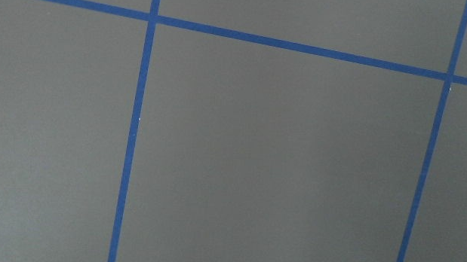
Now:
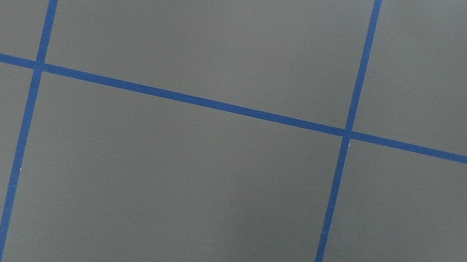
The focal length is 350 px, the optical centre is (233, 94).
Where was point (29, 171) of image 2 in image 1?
[147, 120]
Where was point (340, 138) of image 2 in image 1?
[442, 82]
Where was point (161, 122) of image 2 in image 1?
[270, 70]
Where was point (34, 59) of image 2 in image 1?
[148, 11]
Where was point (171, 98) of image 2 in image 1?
[279, 46]
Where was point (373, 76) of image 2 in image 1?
out of view
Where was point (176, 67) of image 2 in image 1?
[284, 15]
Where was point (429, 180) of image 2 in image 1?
out of view
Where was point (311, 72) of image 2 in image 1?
[416, 17]
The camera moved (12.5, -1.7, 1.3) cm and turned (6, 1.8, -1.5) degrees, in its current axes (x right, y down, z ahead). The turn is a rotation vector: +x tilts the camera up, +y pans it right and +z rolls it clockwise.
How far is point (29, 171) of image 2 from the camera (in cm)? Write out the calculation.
In image 1: (147, 120)
Lens distortion: small
Without the rotation = (147, 120) rotated by (-6, -1.8, 1.5) degrees = (133, 155)
Shift in x = 133 - 29 = 104 px
Pixels from centre = 133 - 233 = -100 px
Depth = (focal length × move right - pixels from centre × move ahead) / shift = (350 × 12.5 - (-100) × 1.3) / 104 = (4375 - (-130)) / 104 = 4505 / 104 = 43.3 cm
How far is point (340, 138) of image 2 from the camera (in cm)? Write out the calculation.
In image 1: (442, 82)
Lens distortion: small
Without the rotation = (442, 82) rotated by (-6, -1.8, 1.5) degrees = (428, 124)
Shift in x = 428 - 340 = 88 px
Pixels from centre = 428 - 233 = 195 px
Depth = (focal length × move right - pixels from centre × move ahead) / shift = (350 × 12.5 - 195 × 1.3) / 88 = (4375 - 253.5) / 88 = 4121.5 / 88 = 46.8 cm
